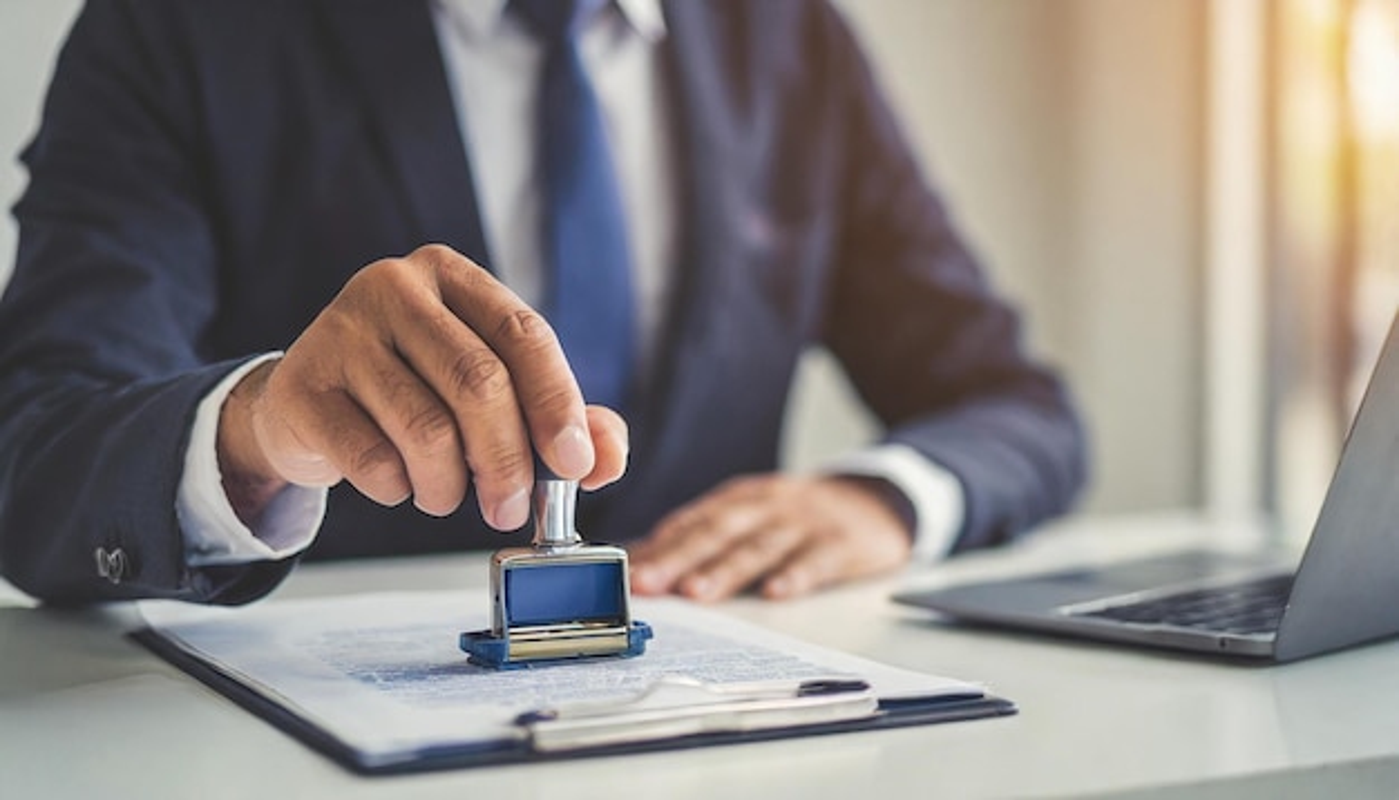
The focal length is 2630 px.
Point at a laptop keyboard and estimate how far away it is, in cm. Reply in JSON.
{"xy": [1210, 606], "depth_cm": 111.1}
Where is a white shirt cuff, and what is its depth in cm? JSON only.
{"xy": [215, 508], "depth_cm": 106.7}
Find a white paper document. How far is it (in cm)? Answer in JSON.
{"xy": [457, 700], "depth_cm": 88.2}
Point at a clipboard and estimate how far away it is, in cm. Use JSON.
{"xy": [608, 722], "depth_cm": 84.1}
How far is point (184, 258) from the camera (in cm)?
138.0
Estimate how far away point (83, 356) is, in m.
1.218
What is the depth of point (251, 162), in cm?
144.6
